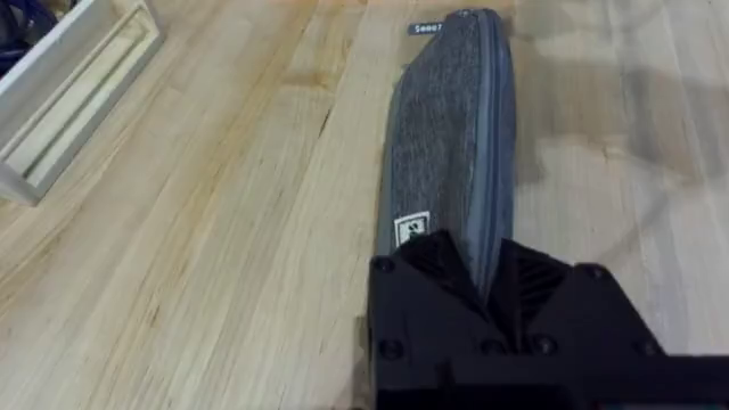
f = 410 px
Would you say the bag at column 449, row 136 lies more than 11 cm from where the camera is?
yes
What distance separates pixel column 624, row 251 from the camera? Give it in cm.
about 26.7 cm
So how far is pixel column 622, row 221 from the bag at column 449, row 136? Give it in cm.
about 15.6 cm
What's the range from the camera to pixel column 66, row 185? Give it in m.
about 0.284 m
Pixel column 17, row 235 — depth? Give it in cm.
about 26.4 cm
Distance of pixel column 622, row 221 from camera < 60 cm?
yes
